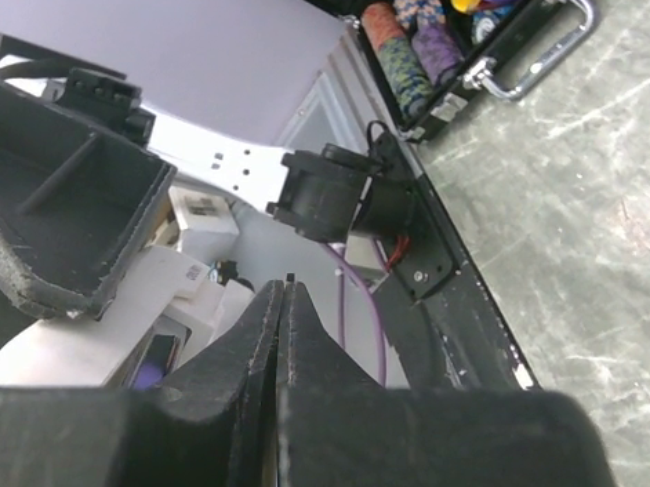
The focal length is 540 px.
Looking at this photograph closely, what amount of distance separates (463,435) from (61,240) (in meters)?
0.10

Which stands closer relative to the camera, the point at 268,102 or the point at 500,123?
the point at 500,123

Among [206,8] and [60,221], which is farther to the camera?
[206,8]

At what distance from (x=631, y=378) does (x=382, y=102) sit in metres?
0.40

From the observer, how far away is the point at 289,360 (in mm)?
88

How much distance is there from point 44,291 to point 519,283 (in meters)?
0.42

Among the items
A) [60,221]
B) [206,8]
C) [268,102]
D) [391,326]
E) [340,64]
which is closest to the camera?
[60,221]

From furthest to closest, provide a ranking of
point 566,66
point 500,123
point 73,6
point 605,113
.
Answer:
point 73,6 > point 500,123 > point 566,66 > point 605,113

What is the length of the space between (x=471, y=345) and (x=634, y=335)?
13.7 centimetres

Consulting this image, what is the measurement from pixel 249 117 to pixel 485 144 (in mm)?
406

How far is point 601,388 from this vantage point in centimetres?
38.9

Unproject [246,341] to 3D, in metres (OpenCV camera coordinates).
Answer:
(-0.014, 0.017, 0.097)

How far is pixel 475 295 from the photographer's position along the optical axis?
0.49 metres

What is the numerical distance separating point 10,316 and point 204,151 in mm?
402

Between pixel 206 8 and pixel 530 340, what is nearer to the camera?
pixel 530 340

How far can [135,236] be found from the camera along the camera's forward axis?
0.418 ft

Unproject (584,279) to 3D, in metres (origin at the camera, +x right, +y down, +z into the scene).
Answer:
(0.194, 0.027, 0.412)

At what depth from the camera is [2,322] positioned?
0.10m

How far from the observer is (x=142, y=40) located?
0.66 meters

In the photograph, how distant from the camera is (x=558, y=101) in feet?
1.49

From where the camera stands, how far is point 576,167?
1.415ft

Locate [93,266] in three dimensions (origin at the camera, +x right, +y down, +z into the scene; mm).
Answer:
(-44, 4, 102)

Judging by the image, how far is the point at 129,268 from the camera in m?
0.12
